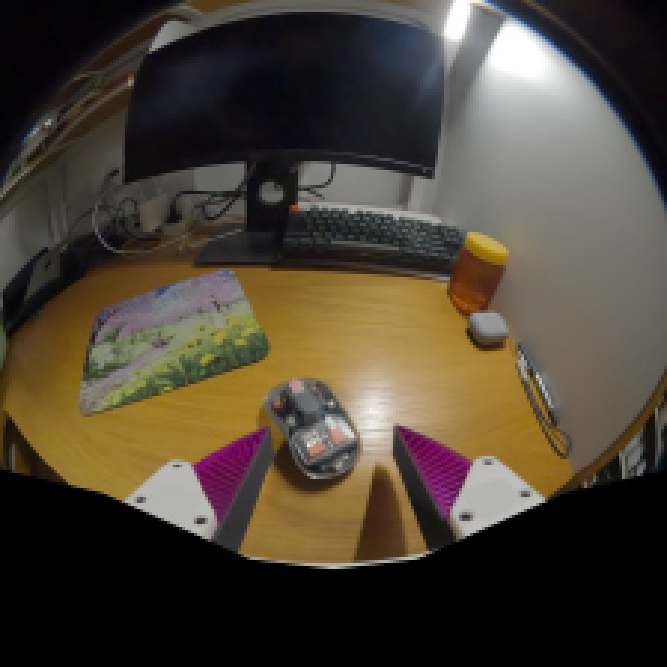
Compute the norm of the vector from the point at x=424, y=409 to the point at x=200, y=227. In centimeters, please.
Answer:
62.3 cm
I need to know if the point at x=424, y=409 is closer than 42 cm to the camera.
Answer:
Yes
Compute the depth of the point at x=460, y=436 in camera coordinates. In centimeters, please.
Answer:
22.5 cm
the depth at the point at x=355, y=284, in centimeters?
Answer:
40.7 cm
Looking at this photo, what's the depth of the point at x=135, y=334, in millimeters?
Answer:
276 mm
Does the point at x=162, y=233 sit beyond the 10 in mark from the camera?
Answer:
Yes
